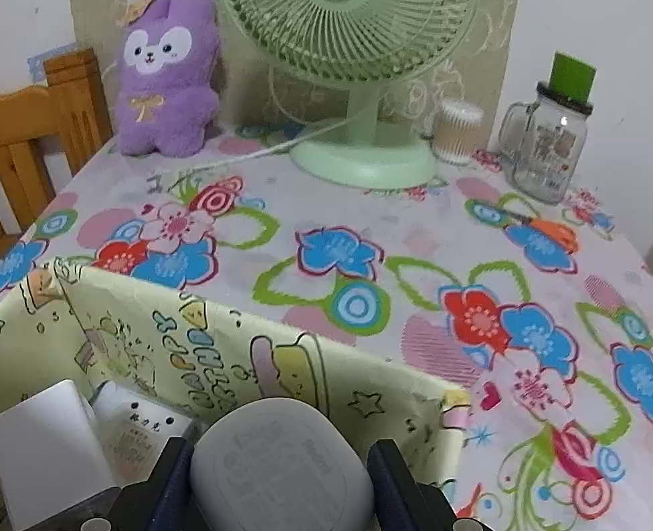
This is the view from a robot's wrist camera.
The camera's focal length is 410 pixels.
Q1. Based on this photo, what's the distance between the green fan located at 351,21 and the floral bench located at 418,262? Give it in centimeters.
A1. approx 20.8 centimeters

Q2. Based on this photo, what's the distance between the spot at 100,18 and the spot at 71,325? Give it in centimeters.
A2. approx 49.8 centimeters

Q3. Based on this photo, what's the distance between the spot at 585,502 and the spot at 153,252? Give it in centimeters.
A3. approx 37.1 centimeters

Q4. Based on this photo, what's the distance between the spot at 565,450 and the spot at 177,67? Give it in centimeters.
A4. approx 51.3 centimeters

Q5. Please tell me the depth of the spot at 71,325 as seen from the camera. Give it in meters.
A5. The spot at 71,325 sits about 0.177 meters away.

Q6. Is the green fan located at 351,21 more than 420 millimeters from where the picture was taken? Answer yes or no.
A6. no

